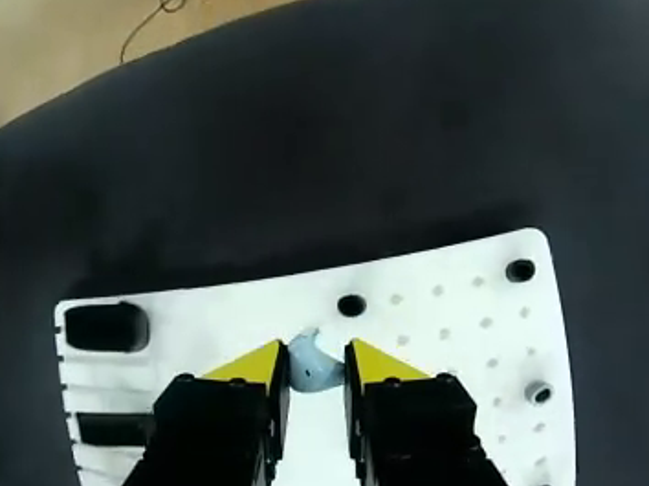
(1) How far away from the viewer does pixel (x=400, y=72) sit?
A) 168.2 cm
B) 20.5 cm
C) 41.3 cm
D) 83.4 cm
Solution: B)
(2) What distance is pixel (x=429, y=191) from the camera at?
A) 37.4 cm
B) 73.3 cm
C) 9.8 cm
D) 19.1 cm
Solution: D)
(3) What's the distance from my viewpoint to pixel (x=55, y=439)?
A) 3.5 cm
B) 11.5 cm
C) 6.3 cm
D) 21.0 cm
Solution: D)
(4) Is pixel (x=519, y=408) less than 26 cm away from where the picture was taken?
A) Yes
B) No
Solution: A)
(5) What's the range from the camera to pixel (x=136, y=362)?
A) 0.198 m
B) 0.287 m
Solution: A)
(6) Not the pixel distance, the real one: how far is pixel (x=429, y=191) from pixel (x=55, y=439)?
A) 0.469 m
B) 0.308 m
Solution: B)
